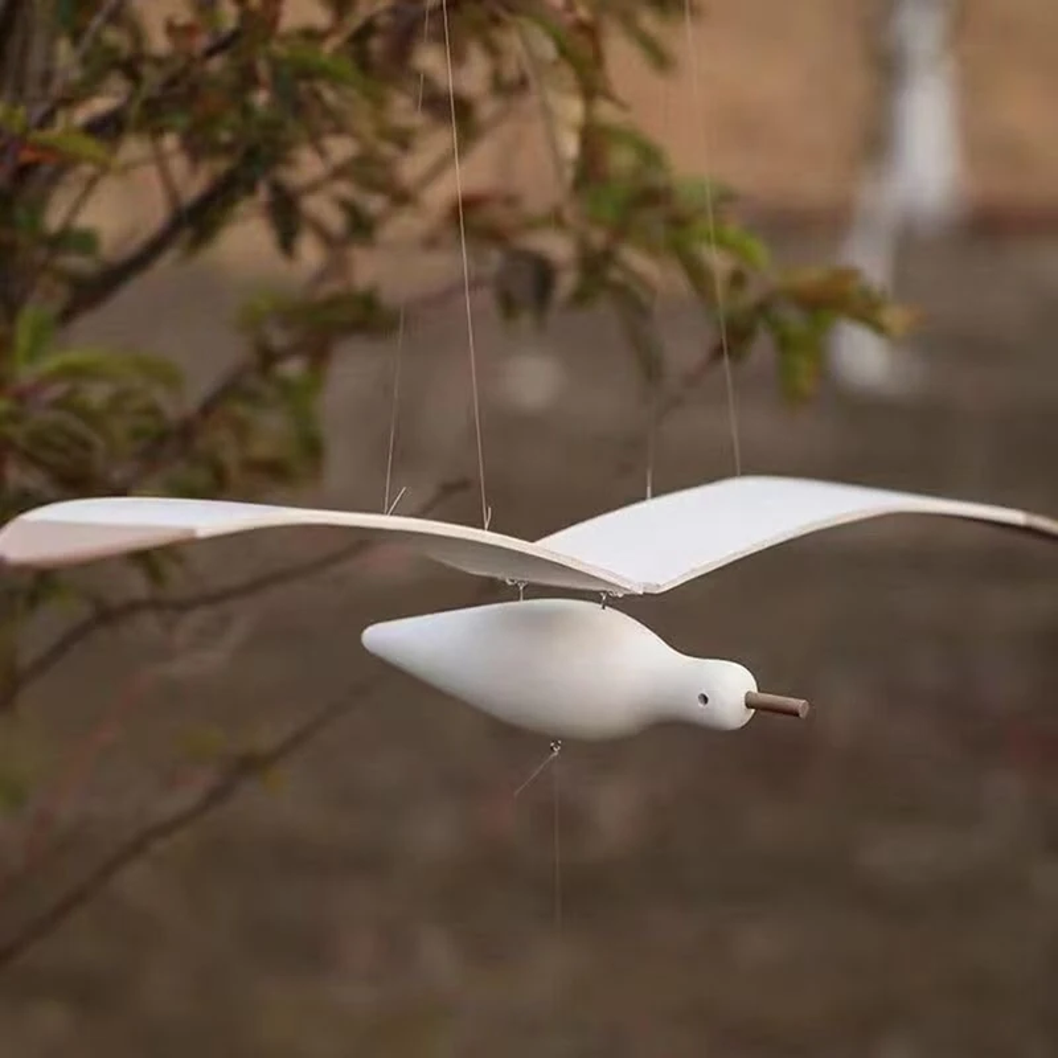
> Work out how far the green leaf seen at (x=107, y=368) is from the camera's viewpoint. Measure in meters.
1.447 meters.
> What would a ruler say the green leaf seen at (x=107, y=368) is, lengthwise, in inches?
3.0 inches.
